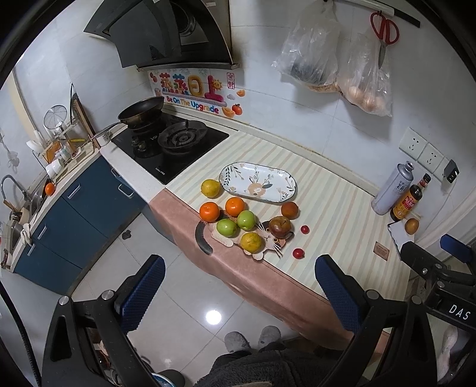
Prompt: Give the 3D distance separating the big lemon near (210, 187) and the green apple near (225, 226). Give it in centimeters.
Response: That's roughly 15 cm.

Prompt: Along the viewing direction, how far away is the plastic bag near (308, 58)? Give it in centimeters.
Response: Approximately 36 cm.

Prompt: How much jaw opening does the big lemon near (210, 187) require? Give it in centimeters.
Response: Somewhere near 7 cm.

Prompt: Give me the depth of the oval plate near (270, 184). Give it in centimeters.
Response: I'd say 66 cm.

